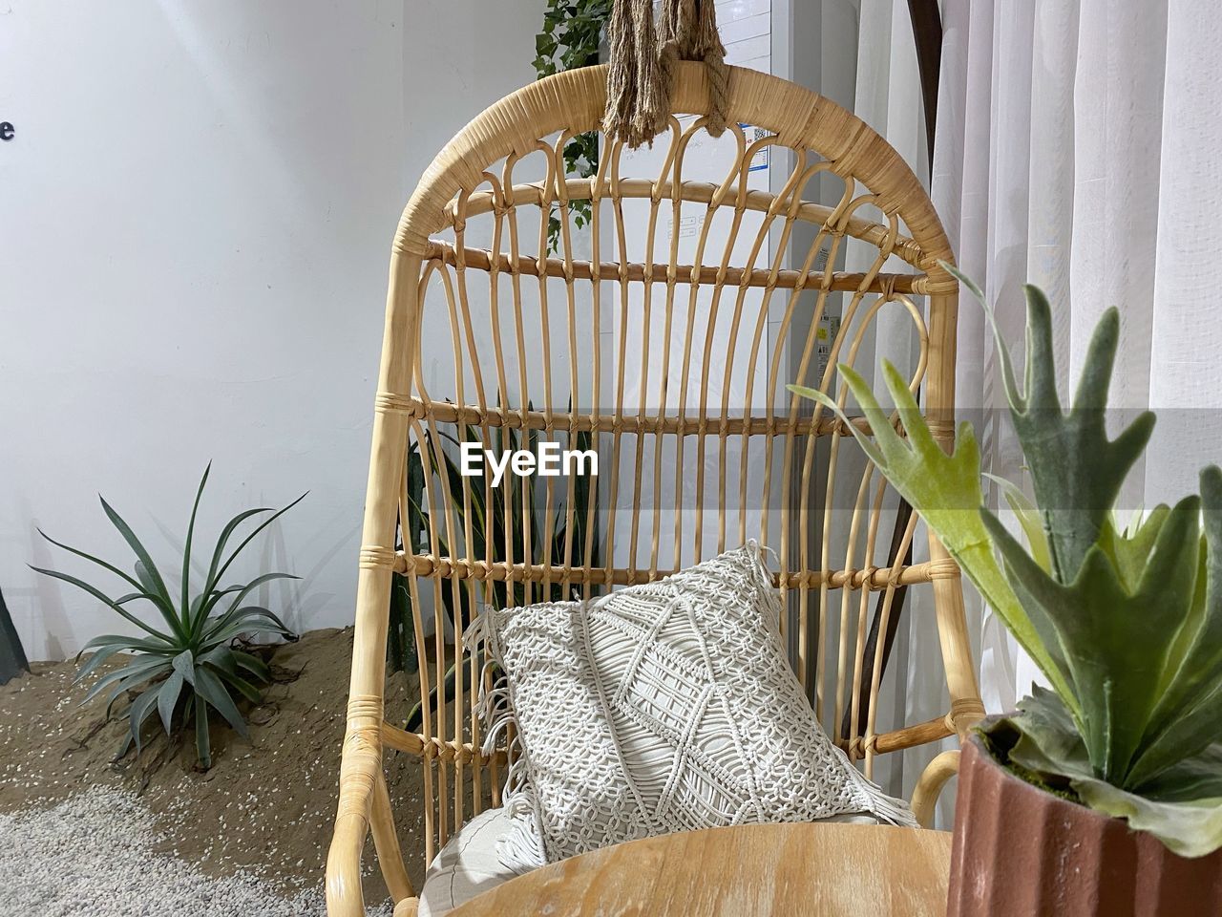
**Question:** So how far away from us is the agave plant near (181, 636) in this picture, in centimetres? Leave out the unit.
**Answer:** 187.2

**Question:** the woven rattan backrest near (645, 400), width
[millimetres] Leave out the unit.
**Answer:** 882

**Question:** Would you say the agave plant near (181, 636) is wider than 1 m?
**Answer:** no

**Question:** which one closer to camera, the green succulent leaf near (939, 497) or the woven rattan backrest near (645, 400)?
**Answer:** green succulent leaf

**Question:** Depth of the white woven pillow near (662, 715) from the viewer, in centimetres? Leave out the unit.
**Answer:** 119.6

